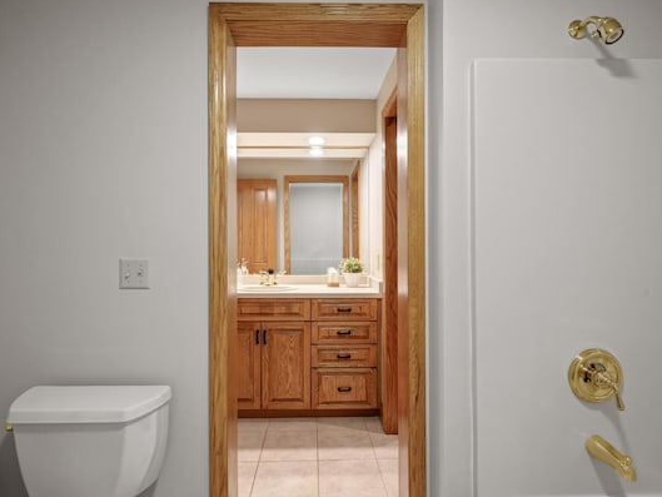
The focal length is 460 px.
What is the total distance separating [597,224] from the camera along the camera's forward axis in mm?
1499

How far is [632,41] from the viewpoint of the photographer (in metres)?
1.55

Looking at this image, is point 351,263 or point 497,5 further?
point 351,263

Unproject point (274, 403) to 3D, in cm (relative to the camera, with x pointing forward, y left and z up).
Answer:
(337, 42, -115)

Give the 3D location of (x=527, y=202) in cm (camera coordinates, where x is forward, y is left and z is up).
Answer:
(149, -63, 15)

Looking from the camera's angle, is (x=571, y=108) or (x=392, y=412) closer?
(x=571, y=108)

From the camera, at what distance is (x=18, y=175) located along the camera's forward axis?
5.20 ft

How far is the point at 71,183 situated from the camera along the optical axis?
5.22 feet

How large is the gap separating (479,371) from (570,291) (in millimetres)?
388

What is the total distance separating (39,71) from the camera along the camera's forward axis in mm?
1586

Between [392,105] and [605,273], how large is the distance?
1.82 m

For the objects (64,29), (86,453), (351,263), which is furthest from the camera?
(351,263)

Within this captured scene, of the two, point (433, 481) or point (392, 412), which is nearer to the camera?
point (433, 481)

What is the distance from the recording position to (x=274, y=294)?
3343mm

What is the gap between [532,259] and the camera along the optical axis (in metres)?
1.49

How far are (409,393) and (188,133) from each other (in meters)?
1.19

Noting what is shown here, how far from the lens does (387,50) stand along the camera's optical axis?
2777 mm

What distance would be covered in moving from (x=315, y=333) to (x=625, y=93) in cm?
243

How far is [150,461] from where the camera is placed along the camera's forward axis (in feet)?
4.69

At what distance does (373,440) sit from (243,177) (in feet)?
7.93

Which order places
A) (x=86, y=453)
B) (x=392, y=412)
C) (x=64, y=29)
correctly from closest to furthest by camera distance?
1. (x=86, y=453)
2. (x=64, y=29)
3. (x=392, y=412)

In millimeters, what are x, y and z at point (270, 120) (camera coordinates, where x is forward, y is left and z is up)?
(3573, 469, 992)

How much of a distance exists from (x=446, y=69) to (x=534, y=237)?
0.61 m
